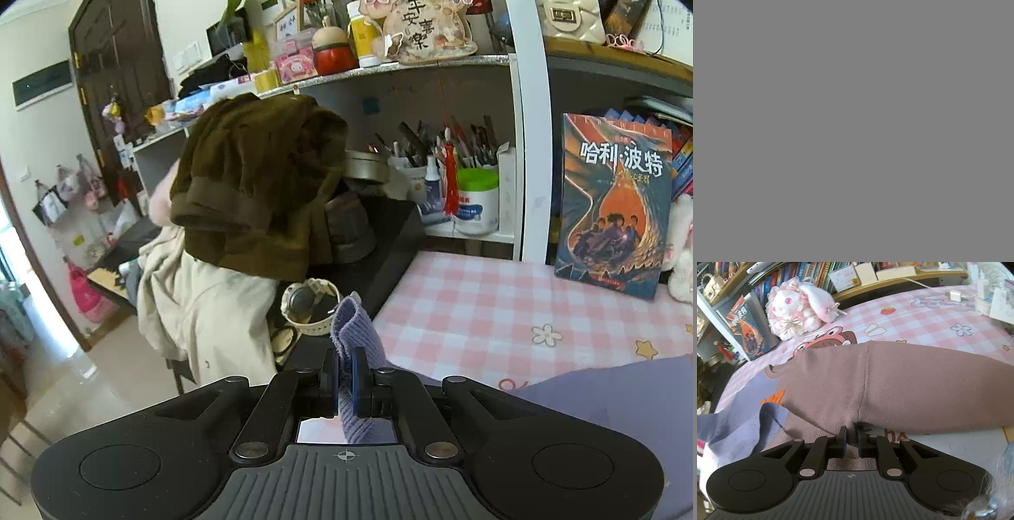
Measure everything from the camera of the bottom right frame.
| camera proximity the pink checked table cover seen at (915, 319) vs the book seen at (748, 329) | the pink checked table cover |
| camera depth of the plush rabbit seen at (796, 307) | 325 mm |
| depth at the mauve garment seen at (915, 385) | 159 mm |
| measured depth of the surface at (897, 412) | 144 mm |
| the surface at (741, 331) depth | 404 mm |
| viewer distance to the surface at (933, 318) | 233 mm |
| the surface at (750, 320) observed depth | 365 mm |
